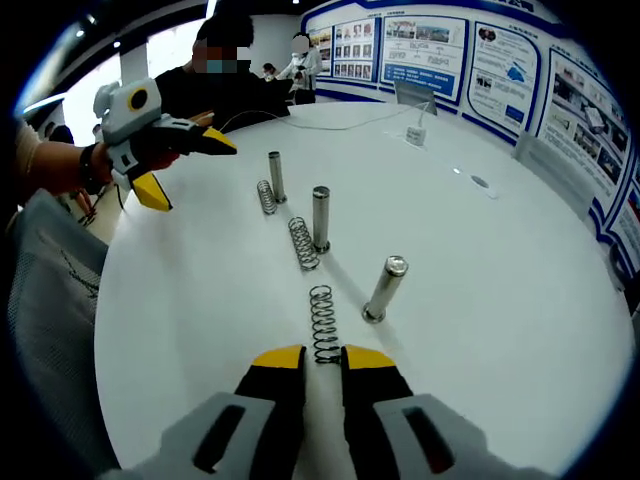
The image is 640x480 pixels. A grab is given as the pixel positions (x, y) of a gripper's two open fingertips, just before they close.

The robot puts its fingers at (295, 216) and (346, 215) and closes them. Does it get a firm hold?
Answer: Yes

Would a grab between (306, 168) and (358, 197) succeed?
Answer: No

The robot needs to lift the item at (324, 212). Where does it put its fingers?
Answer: [[285, 232], [345, 209]]

